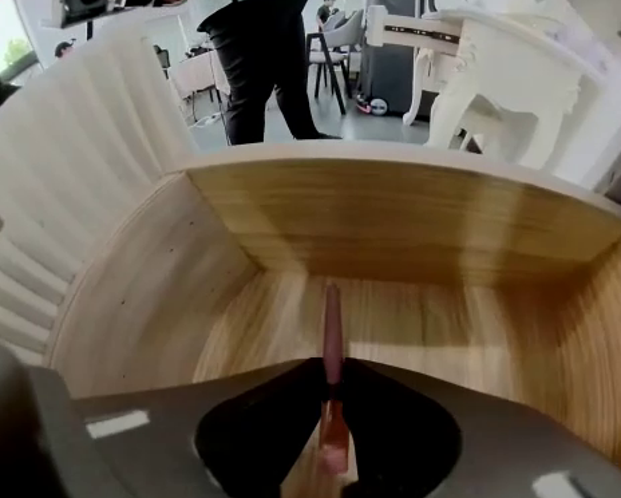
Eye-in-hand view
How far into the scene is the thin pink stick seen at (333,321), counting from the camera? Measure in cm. approximately 11.6 centimetres
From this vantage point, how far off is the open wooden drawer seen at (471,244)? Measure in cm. approximately 9.3 centimetres
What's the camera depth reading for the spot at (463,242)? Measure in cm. approximately 9.3 centimetres
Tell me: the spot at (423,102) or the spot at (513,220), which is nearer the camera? the spot at (513,220)
